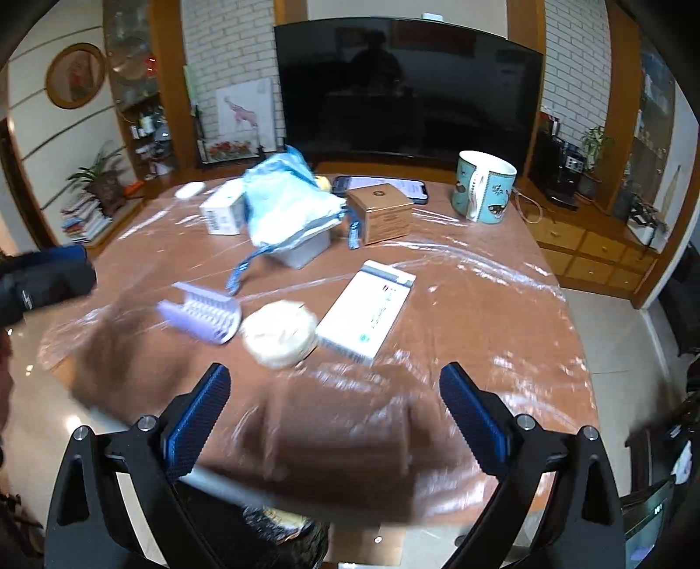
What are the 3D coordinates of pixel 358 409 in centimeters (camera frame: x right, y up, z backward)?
(1.5, -8.1, -17.7)

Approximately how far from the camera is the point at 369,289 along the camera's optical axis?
0.23 m

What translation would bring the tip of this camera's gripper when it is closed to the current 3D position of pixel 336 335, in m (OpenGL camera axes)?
(-0.001, 0.006, -0.072)

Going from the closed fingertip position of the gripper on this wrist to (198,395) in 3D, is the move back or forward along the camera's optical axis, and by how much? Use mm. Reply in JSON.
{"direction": "back", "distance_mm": 46}

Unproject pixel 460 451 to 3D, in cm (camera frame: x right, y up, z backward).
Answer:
(8.4, -10.7, -14.8)

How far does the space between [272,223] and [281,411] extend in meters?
0.16

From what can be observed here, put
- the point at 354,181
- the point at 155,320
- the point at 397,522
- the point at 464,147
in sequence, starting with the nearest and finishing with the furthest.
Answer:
the point at 397,522 → the point at 155,320 → the point at 354,181 → the point at 464,147

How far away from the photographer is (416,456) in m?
0.15

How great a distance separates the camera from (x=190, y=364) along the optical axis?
0.674 feet

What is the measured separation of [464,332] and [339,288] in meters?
0.12

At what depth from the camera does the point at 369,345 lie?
19.5 cm

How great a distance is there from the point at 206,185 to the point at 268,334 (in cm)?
41.6

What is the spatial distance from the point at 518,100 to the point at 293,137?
1125 mm

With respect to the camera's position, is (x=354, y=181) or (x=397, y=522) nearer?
(x=397, y=522)

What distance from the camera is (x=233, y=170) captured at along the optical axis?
135.4cm

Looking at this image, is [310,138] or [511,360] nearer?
[511,360]

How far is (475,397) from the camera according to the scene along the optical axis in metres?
0.08

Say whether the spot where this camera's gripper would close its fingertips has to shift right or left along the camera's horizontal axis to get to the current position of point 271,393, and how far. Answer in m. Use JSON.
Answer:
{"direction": "left", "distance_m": 0.050}

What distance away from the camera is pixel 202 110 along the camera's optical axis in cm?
136.0

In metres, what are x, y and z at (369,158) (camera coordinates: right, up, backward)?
(0.169, 0.719, -1.291)

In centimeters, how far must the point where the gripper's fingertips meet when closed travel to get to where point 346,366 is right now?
7.5

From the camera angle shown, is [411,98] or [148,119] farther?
[148,119]

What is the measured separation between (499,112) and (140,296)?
4.686 ft

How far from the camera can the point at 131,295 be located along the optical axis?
26.6 cm

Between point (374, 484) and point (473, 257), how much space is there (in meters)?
0.25

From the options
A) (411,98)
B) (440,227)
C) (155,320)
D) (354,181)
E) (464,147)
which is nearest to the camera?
(155,320)

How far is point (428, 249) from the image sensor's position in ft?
0.95
